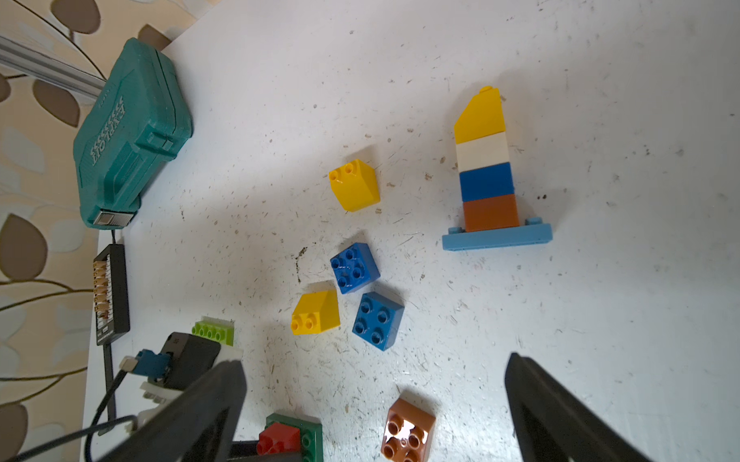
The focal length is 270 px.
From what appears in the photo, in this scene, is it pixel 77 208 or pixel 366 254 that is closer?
pixel 366 254

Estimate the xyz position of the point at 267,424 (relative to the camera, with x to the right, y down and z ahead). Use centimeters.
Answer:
(-10.3, 18.0, 27.7)

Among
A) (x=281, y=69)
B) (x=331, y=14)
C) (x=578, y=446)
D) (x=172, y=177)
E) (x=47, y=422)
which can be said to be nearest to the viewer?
(x=578, y=446)

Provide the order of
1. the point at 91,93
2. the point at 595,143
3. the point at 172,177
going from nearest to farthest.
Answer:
1. the point at 595,143
2. the point at 172,177
3. the point at 91,93

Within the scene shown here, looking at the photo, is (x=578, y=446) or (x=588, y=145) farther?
(x=588, y=145)

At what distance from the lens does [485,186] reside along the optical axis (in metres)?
0.178

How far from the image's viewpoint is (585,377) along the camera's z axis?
0.564 ft

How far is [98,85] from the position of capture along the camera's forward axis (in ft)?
1.851

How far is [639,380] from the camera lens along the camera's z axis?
6.32 inches

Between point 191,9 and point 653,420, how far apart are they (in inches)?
27.51

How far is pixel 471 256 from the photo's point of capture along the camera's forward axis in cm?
20.9

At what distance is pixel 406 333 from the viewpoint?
227mm

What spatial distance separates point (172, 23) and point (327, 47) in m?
0.367

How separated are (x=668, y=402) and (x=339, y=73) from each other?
0.345m

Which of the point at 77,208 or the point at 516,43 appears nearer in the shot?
the point at 516,43

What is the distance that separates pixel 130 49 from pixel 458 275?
561 mm

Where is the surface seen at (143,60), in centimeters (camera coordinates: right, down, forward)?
(-33.8, -23.7, 39.9)

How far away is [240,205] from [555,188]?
1.080 ft

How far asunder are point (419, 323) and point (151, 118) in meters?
0.418

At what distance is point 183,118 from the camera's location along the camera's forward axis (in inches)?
15.54

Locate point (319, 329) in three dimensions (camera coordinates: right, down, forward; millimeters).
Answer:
(-43, 77, 233)

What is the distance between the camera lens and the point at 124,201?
42.7cm

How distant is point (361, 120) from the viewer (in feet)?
0.882
